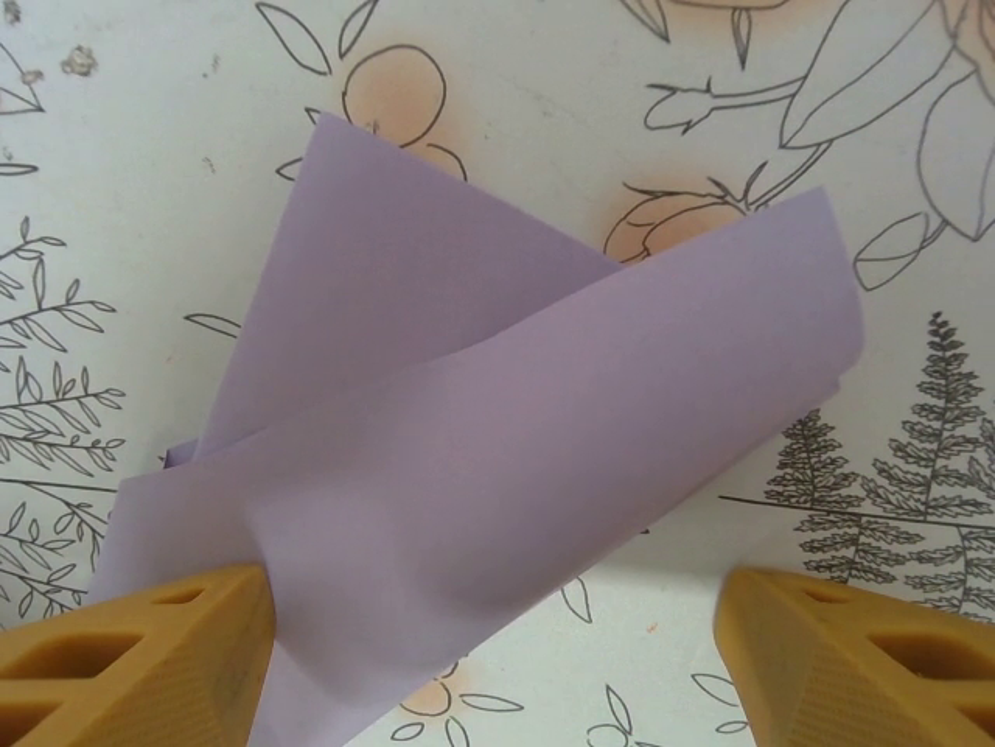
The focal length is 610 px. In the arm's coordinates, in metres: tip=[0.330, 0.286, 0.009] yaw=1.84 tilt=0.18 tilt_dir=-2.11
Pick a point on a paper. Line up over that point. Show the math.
Paper: pixel (513, 452)
Spot straight below the gripper: (502, 595)
Gap right in the picture ≈ 0.001 m
Gap up in the picture ≈ 0.028 m
Picture right, in the arm's axes = (cos(yaw), sin(yaw)) = (cos(1.84), sin(1.84)) = (-0.266, 0.964)
Picture up, in the arm's axes = (-sin(yaw), cos(yaw)) = (-0.964, -0.266)
Move = gap right × picture right + gap up × picture up = 0.001 × (-0.266, 0.964) + 0.028 × (-0.964, -0.266) = (-0.027, -0.006) m
Goal = tip + move = (0.330, 0.286) + (-0.027, -0.006) = (0.303, 0.280) m
Distance to move = √((-0.027)² + (-0.006)²) = 0.028 m
Already lined up (within 0.02 m)? 0.028 ≥ 0.02, so no
